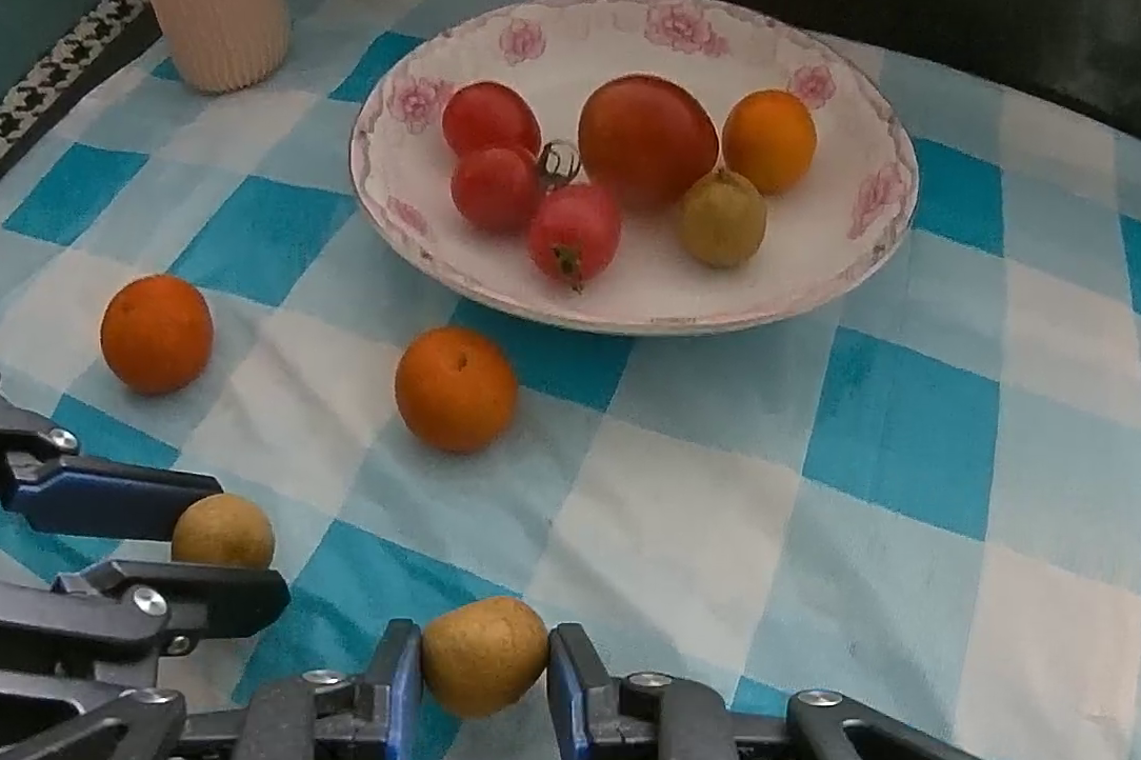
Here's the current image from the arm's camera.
Were the photo reflected across its vertical midline, where would the blue-and-white checked cloth located at x=1011, y=495 end up, right or left?
left
Does moving the floral plate located at x=841, y=220 to the image centre require decreasing its x-coordinate?
yes
